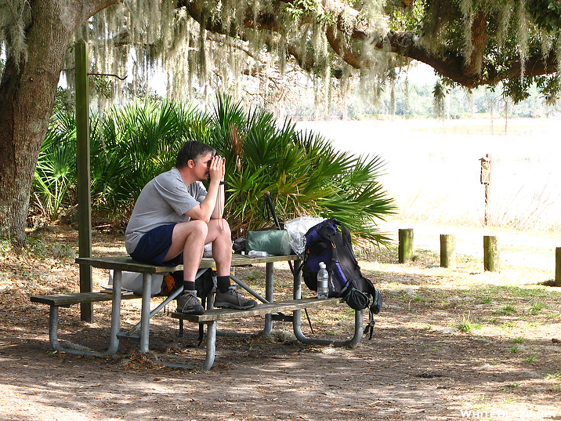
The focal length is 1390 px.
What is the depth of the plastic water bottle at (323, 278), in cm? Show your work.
Opposite edges: (322, 261), (322, 299)
True size: about 27.1 cm
Apparent size = 299 - 261 = 38 px
Distance from the camera = focal length * true size / apparent size = 1390 * 27.1 / 38 = 991.3 cm
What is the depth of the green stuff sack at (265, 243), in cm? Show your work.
Opposite edges: (245, 242), (289, 242)
True size: about 33.5 cm
Apparent size = 289 - 245 = 44 px
Distance from the camera = focal length * true size / apparent size = 1390 * 33.5 / 44 = 1058.3 cm
